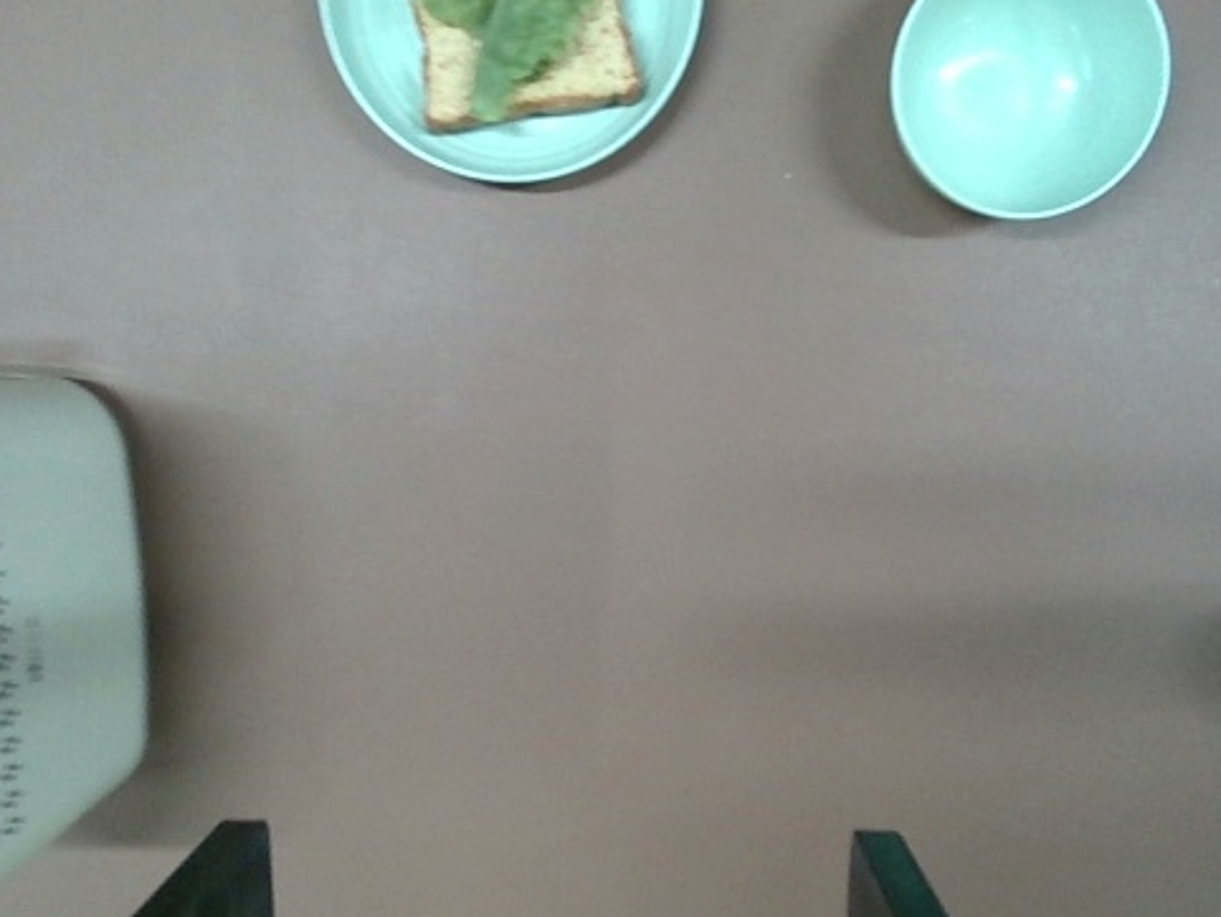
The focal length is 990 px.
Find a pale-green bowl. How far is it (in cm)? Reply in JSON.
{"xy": [1029, 59], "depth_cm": 51.5}
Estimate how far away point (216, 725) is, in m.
0.598
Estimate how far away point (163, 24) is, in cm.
53.3
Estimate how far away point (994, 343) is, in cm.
55.2
